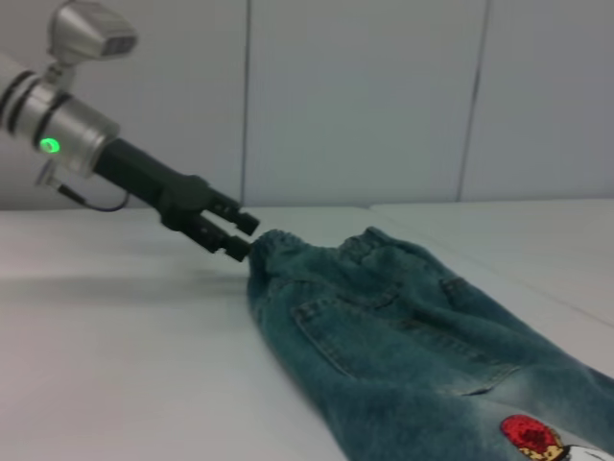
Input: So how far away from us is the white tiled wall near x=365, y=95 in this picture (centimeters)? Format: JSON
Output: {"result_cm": 86}
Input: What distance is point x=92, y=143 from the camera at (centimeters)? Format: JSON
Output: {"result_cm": 49}
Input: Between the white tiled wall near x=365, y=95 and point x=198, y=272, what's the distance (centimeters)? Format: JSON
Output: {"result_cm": 42}
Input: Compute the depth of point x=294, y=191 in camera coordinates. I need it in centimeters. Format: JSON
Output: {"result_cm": 87}
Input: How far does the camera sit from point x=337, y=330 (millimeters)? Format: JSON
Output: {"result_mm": 434}
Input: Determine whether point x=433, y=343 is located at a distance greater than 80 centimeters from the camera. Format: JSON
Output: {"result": false}
